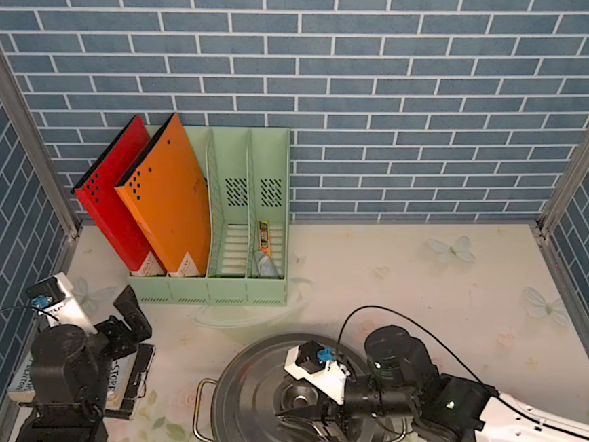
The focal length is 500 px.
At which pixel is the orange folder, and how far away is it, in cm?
(163, 193), 91.7 cm
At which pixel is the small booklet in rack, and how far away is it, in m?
(267, 267), 1.119 m
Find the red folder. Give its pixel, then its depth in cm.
(98, 193), 88.7 cm
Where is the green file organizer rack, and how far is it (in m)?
(249, 237), 1.163 m
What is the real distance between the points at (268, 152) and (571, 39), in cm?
61.2
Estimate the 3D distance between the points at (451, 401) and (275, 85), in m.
0.687
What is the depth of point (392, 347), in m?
0.591
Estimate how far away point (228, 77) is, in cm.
97.3
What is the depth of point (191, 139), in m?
1.058
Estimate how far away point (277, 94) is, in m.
1.001
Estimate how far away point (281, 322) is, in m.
1.049
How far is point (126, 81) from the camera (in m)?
0.979
